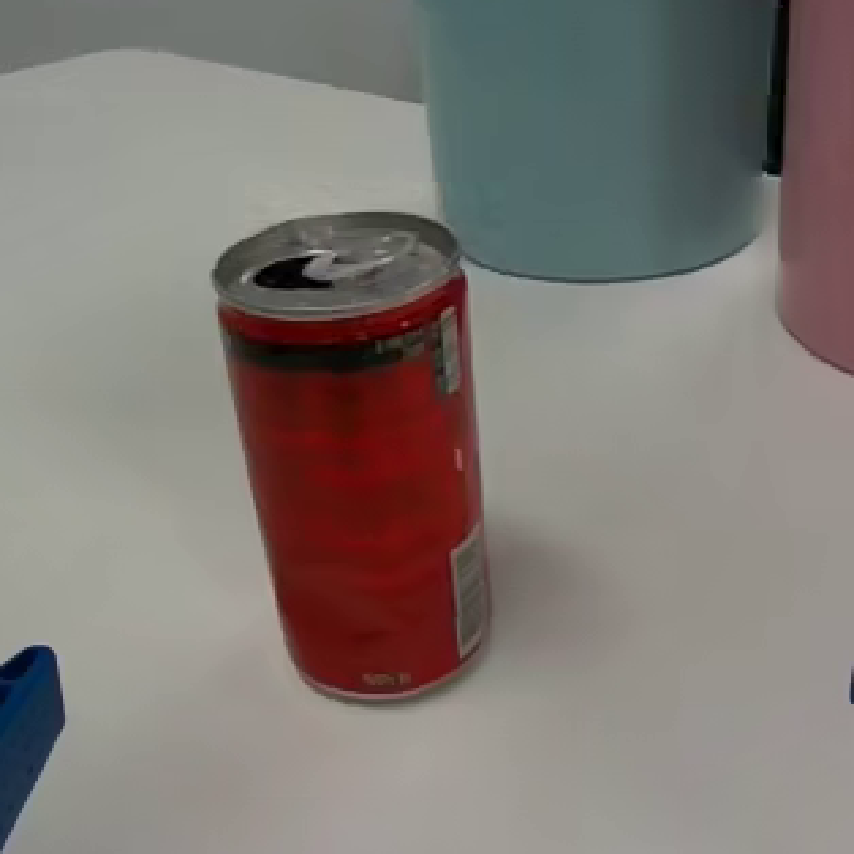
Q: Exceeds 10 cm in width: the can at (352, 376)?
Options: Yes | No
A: No
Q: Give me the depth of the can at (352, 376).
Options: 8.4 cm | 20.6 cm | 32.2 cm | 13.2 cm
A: 20.6 cm
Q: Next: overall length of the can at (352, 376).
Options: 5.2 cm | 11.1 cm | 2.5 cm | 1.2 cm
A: 11.1 cm
